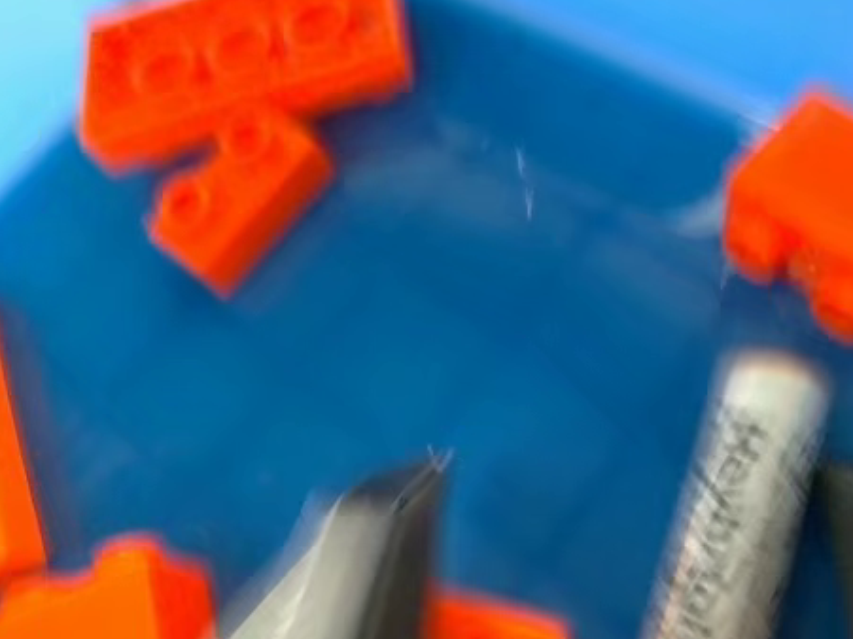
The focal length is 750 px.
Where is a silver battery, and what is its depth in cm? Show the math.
Pixel: (732, 541)
Edges: (674, 526), (793, 556)
Size in the image = sqrt((793 - 674)**2 + (556 - 526)**2) = 123 px
Real size ~ 1.6 cm
Depth = focal length * real size / size in the image = 750 * 1.6 / 123 = 9.8 cm
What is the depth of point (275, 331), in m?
0.127
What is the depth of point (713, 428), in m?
0.104
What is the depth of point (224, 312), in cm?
13.0
